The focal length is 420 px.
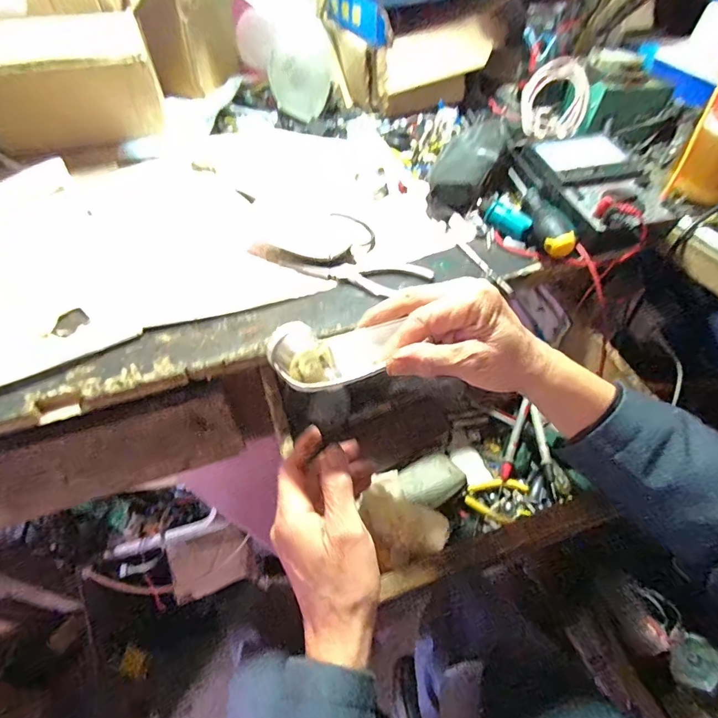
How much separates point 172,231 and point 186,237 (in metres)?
0.021

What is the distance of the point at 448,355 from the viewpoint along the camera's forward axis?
296 mm

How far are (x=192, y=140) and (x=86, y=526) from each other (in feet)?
2.355

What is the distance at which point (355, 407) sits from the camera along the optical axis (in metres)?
0.505

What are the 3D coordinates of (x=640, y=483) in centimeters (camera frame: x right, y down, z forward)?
(21.5, 9.5, 32.2)

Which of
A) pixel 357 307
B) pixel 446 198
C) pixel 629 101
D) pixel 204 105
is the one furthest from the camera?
pixel 204 105

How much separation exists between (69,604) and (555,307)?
960mm

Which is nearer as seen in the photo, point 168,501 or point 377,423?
point 377,423

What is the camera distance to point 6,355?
0.358 m

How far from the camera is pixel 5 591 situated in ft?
2.242

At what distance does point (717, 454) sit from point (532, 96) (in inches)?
19.98

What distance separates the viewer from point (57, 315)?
391 millimetres

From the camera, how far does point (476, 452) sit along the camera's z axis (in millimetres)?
529

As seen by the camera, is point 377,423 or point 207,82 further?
point 207,82

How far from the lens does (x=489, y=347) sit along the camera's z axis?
298 millimetres

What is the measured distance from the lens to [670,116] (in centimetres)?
57.0

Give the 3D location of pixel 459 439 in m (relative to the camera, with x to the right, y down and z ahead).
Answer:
(0.129, 0.103, 0.539)

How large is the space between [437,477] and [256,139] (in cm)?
50.3

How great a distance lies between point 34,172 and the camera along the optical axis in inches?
21.14

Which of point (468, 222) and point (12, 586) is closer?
point (468, 222)

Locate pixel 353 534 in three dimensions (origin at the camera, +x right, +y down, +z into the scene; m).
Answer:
(-0.004, 0.120, 0.289)

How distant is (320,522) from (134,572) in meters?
0.647

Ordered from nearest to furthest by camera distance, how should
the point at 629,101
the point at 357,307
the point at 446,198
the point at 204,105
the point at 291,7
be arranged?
the point at 357,307
the point at 446,198
the point at 629,101
the point at 204,105
the point at 291,7
